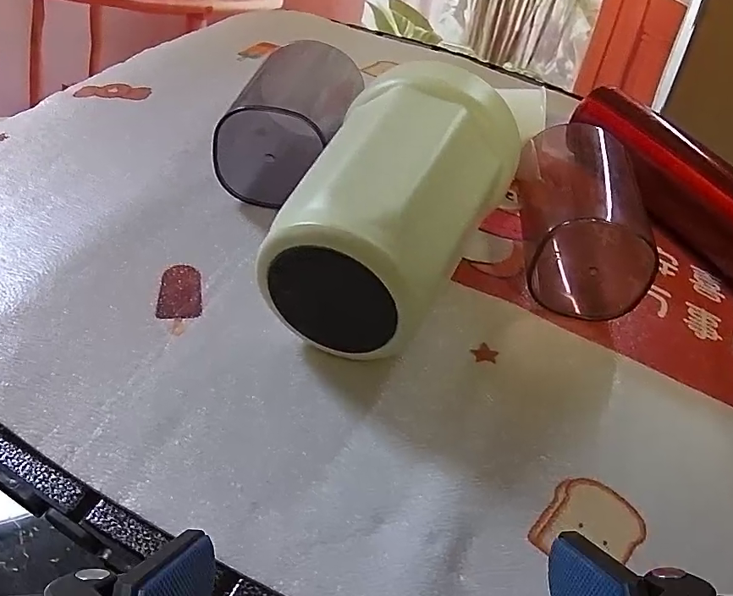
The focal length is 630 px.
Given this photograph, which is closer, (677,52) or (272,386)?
(272,386)

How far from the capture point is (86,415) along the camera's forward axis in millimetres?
227

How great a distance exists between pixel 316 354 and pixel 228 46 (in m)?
0.369

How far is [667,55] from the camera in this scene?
2.189 feet

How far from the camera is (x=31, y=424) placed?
219 mm

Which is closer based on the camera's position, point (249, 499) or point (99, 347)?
point (249, 499)

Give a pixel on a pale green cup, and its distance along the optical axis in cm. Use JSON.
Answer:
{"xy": [381, 224], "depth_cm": 22.4}

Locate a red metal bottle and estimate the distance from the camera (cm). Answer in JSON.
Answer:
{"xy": [698, 195], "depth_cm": 35.3}

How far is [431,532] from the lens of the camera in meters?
0.210

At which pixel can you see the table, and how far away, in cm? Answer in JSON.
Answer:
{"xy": [237, 461], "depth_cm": 22.2}

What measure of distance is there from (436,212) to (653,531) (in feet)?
0.498

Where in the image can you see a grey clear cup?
(283,135)

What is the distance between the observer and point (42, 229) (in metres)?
0.304

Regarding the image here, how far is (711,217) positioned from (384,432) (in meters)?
0.253

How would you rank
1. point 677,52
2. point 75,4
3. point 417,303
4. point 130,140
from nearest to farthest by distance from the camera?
point 417,303, point 130,140, point 677,52, point 75,4

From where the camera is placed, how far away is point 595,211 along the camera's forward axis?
0.911 feet

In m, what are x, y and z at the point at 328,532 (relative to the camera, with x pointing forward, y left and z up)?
(0.205, 0.013, -0.079)

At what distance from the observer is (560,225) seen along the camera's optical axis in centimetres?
27.6

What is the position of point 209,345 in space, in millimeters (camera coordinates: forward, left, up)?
(260, 66, -19)

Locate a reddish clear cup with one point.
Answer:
[588, 224]

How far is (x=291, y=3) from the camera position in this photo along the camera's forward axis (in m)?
0.767

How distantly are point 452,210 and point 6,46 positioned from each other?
97.5cm
